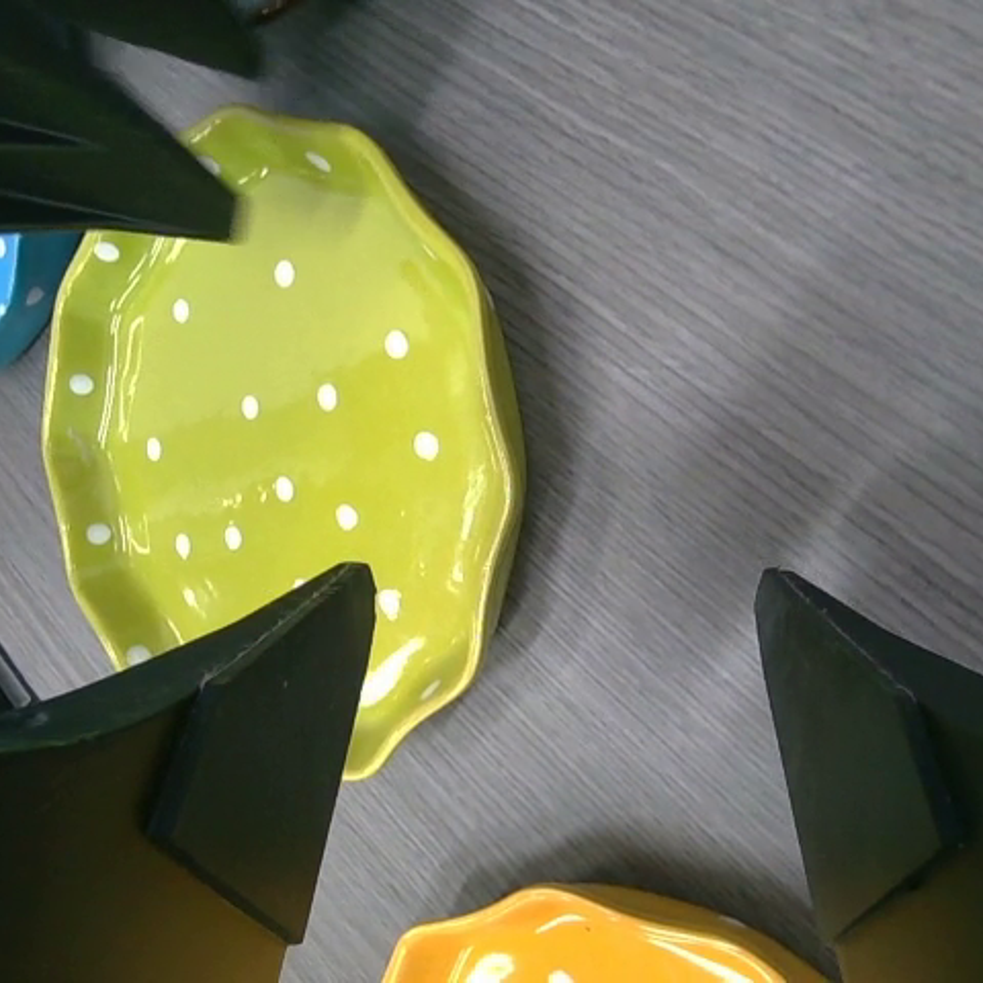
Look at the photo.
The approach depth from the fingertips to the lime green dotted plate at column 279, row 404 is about 9 centimeters.
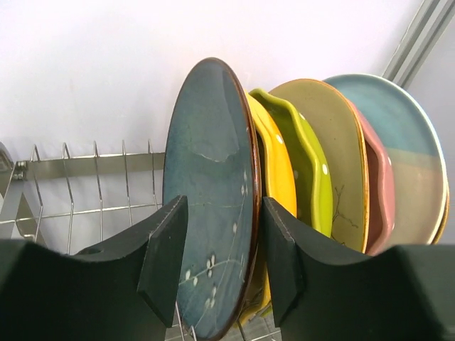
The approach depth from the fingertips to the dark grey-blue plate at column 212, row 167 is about 6 centimeters.
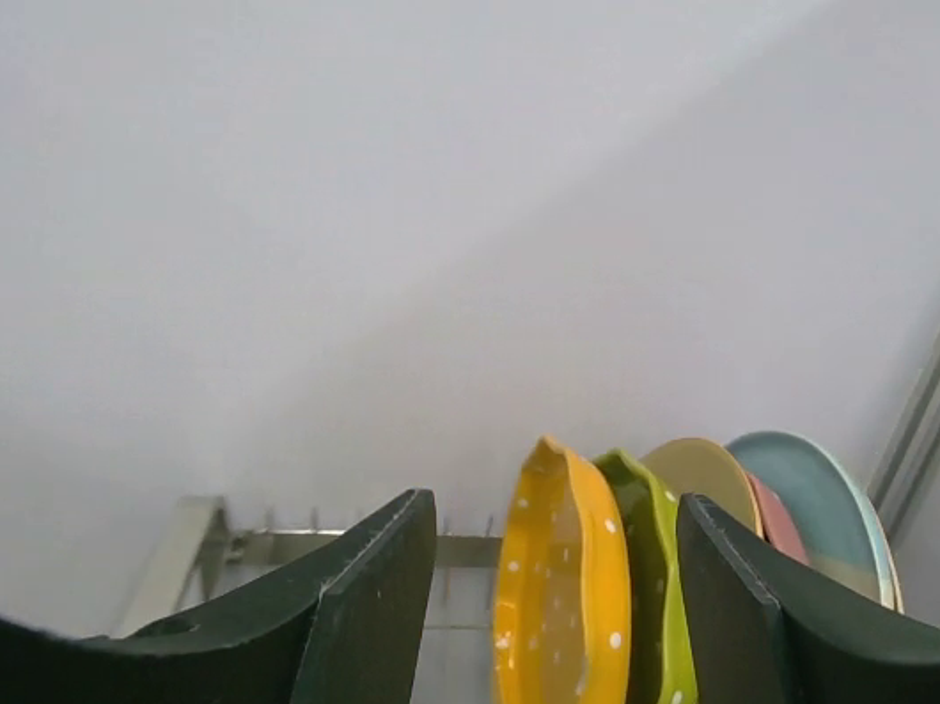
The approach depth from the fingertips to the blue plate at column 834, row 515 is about 11 centimeters.
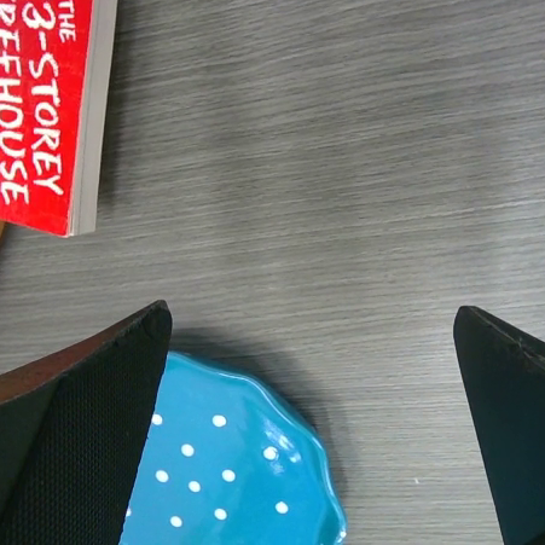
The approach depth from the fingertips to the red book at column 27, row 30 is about 15 centimeters.
